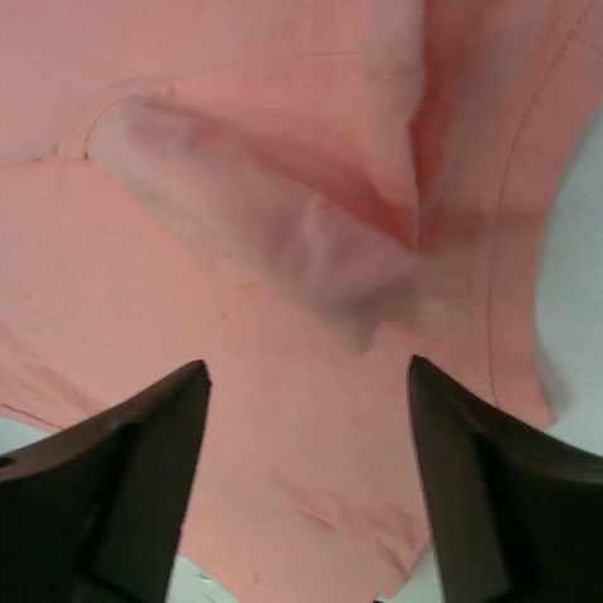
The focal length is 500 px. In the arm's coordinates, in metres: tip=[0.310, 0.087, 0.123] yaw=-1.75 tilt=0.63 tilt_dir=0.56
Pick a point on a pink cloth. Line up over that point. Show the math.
Pink cloth: pixel (366, 153)
Where the gripper would land: (403, 271)
Gap right in the image ≈ -0.019 m
Gap up in the image ≈ 0.050 m
Image right, in the arm's axes = (cos(yaw), sin(yaw)) = (cos(-1.75), sin(-1.75)) = (-0.178, -0.984)
Image up, in the arm's axes = (-sin(yaw), cos(yaw)) = (0.984, -0.178)
Move = gap right * image right + gap up * image up = -0.019 * (-0.178, -0.984) + 0.050 * (0.984, -0.178) = (0.053, 0.010) m
Target = tip + move = (0.310, 0.087) + (0.053, 0.010) = (0.363, 0.097) m
Length of the move = sqrt(0.053^2 + 0.010^2) = 0.054 m
Lined up before moving (within 0.02 m)? 0.054 >= 0.02, so no
